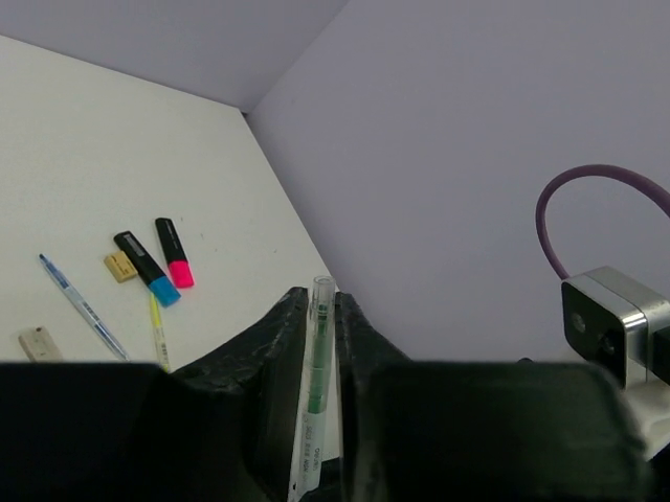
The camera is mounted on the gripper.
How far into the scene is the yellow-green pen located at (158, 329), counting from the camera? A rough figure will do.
19 in
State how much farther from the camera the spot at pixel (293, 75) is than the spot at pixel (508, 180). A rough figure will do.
8 in
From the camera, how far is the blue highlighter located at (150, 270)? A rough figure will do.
19 in
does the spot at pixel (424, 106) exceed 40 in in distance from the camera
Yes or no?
no
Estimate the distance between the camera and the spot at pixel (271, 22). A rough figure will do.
29 in
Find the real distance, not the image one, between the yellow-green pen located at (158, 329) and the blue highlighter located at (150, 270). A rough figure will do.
3 in
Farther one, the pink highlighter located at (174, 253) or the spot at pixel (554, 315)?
the spot at pixel (554, 315)
